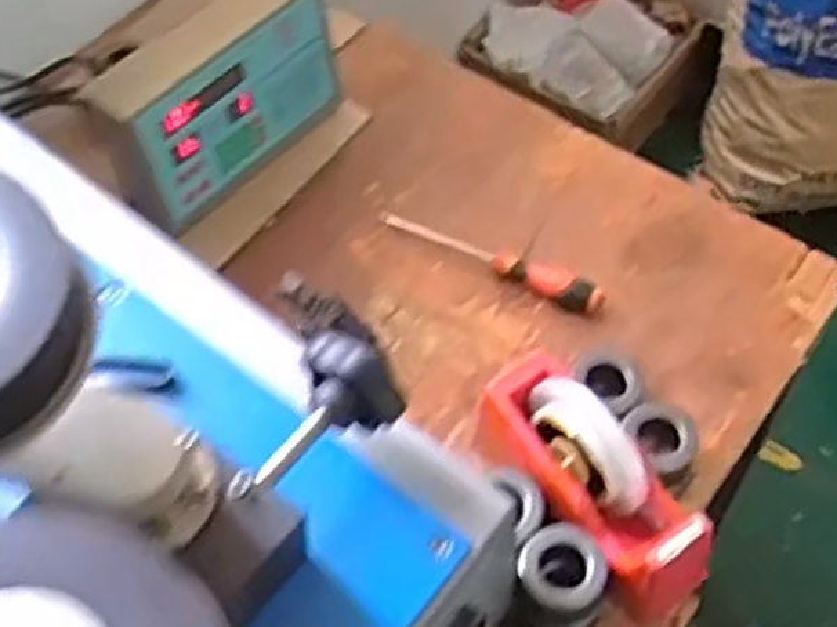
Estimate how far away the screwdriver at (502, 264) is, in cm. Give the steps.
Edges: (383, 211), (599, 309)
Real span across the view ≈ 21.3 cm
Span in the image = √((599 − 383)² + (309 − 211)²) = 237 px
Focal length ≈ 1050 px
Distance from the camera = focal length × real span ÷ span in the image = 1050 × 21.3 ÷ 237 = 94.4 cm
